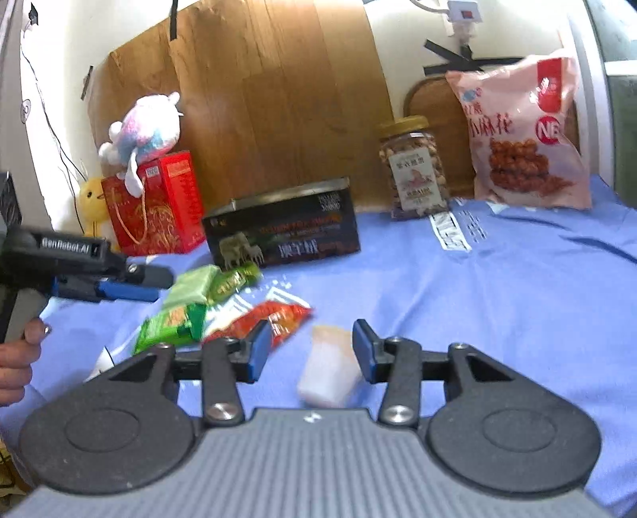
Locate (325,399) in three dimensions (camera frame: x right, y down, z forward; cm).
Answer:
(0.7, 7.4, 13.8)

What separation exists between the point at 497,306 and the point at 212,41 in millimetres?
645

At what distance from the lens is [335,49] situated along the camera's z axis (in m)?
0.434

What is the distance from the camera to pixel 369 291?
27.2 centimetres

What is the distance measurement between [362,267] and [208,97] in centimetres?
47.7

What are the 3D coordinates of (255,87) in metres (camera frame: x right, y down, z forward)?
(-0.106, -0.318, 0.496)

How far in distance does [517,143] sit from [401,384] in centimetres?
41.8

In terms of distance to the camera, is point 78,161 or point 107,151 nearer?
point 107,151

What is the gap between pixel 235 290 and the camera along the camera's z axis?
334 mm

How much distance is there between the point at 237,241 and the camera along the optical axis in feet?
1.253

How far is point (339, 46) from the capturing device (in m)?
0.430

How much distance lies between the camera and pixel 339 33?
41.9cm

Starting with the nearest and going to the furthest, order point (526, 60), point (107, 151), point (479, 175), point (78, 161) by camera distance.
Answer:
point (526, 60)
point (479, 175)
point (107, 151)
point (78, 161)

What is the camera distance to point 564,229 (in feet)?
0.840

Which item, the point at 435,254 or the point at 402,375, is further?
the point at 435,254

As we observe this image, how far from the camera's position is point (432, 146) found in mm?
398

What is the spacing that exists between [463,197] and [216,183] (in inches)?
19.73

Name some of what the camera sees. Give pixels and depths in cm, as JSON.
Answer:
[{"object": "plush toy", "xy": [139, 132], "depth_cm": 44.2}, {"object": "wooden board", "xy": [259, 100], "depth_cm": 50.7}, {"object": "pink snack bag", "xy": [526, 136], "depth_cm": 30.7}, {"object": "black box", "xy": [283, 227], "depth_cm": 36.7}, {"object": "pale green packet", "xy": [191, 285], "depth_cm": 33.3}, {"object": "nut jar", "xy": [414, 167], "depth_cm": 40.9}]
